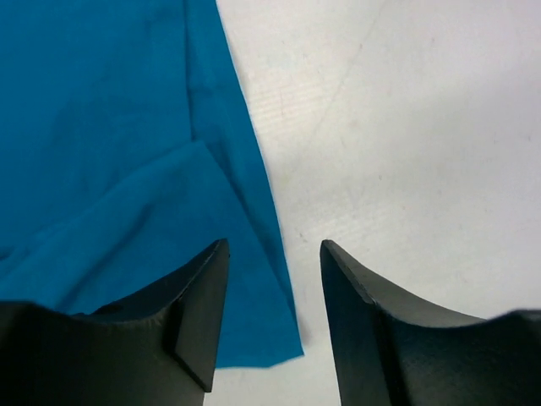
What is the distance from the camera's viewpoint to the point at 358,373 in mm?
82

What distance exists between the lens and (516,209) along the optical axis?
23.7 cm

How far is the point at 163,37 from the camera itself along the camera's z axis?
19.7 centimetres

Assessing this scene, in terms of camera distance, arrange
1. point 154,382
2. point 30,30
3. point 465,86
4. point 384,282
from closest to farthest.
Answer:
1. point 154,382
2. point 384,282
3. point 30,30
4. point 465,86

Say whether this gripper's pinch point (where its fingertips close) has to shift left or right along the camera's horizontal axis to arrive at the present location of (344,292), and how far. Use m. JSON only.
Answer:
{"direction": "right", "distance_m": 0.021}

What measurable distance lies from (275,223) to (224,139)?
0.06 m

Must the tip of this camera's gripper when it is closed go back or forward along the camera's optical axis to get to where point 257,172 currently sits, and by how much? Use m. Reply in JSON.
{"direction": "forward", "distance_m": 0.064}

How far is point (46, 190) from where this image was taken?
0.20m

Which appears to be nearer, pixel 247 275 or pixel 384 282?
pixel 384 282

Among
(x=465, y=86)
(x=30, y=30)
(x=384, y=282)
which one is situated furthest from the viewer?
(x=465, y=86)

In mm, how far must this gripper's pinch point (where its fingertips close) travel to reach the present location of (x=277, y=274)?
80

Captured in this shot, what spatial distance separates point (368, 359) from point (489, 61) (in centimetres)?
23.1

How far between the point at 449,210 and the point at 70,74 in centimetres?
25.9

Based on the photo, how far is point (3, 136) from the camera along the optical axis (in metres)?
0.20

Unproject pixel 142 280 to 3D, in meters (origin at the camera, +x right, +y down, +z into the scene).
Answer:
(-0.087, 0.046, 0.213)

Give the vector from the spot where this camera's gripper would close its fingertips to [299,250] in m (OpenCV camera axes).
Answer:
(0.017, 0.011, 0.078)

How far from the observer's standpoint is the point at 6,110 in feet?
0.64

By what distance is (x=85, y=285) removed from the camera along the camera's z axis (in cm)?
20.9

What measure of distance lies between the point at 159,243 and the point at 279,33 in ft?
0.50

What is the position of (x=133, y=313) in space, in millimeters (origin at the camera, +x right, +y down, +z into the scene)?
(-30, 22, 70)

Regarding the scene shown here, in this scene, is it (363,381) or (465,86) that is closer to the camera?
(363,381)

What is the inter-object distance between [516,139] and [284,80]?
0.548 ft

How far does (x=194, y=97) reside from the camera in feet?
0.67

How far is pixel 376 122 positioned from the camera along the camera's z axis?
219 mm

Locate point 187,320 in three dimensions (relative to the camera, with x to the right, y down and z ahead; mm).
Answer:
(-22, 28, 82)

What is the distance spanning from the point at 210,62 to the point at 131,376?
0.612 feet

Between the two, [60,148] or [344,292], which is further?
[60,148]
